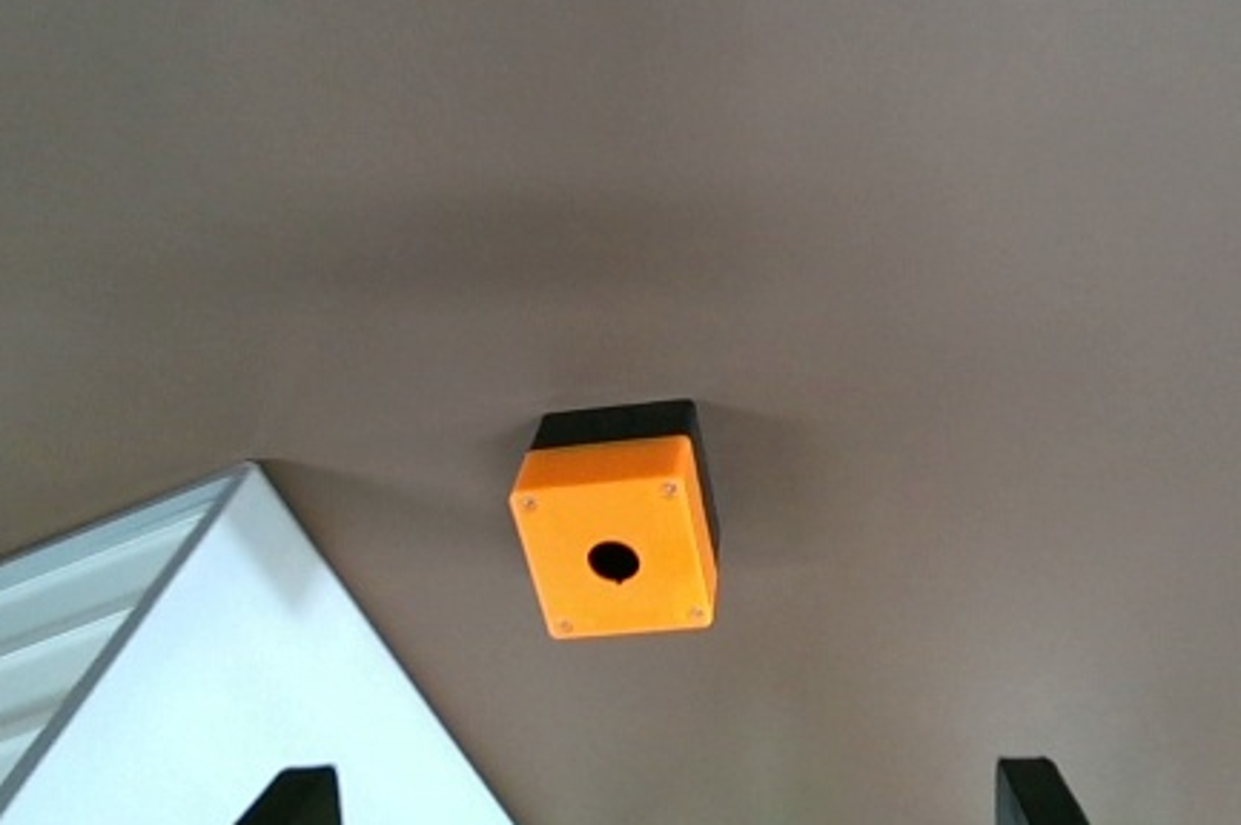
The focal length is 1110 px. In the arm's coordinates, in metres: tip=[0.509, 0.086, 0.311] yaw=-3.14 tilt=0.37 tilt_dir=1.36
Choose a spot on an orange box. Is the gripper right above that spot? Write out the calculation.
Orange box: pixel (617, 537)
Spot straight below the gripper: (769, 166)
Offset right in the picture: about -0.059 m
Offset up in the picture: about -0.138 m
Picture right, in the arm's axes = (cos(yaw), sin(yaw)) = (cos(-3.14), sin(-3.14)) = (-1.000, -0.002)
Picture up, in the arm's axes = (-sin(yaw), cos(yaw)) = (0.002, -1.000)
Move = offset right * picture right + offset up * picture up = -0.059 * (-1.000, -0.002) + (-0.138) * (0.002, -1.000) = (0.059, 0.138) m
Target = tip + move = (0.509, 0.086) + (0.059, 0.138) = (0.568, 0.224) m
Length of the move = sqrt(0.059^2 + 0.138^2) = 0.150 m
Lined up (within 0.02 m)? 0.150 >= 0.02, so no
